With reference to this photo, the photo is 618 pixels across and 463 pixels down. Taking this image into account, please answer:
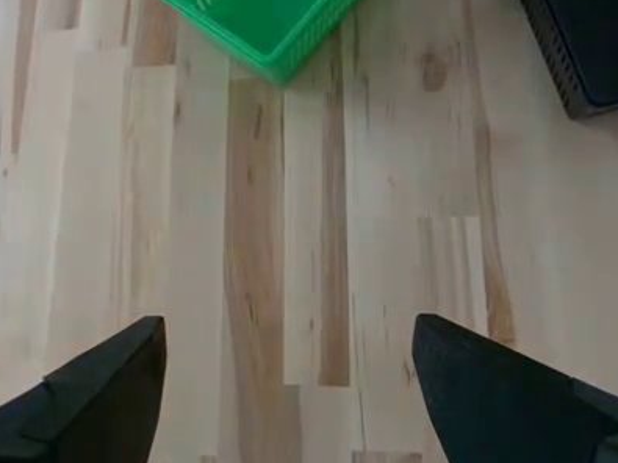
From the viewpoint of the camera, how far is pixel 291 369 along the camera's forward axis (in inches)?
13.41

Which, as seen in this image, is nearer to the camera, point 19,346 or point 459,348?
point 459,348

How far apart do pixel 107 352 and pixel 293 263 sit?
0.279 metres

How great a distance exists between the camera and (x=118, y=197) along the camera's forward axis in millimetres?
382

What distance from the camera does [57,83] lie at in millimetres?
412

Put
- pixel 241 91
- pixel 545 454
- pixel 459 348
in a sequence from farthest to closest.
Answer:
pixel 241 91 → pixel 459 348 → pixel 545 454

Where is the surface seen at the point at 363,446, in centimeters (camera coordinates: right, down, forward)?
(3.5, 13.9, 32.6)

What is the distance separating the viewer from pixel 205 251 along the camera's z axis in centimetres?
36.6

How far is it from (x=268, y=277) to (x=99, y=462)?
11.50 inches

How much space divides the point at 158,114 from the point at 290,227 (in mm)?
143

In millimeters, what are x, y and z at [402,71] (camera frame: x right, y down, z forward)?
(67, -117, 387)

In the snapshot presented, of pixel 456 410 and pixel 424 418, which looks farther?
pixel 424 418

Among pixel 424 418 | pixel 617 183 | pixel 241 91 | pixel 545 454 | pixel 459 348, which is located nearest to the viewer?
pixel 545 454

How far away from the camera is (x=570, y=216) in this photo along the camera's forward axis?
35.1 centimetres

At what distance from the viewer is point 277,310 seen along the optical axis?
0.351 metres

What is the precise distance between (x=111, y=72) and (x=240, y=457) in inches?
12.50

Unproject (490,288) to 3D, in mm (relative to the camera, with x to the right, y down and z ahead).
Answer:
(117, 38, 344)

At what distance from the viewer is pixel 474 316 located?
34.0 centimetres

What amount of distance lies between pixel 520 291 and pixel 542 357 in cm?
4.3

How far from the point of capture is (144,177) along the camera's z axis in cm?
38.4

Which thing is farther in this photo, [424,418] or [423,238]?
[423,238]

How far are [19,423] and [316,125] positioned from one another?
34.4cm

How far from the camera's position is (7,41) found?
0.428 metres
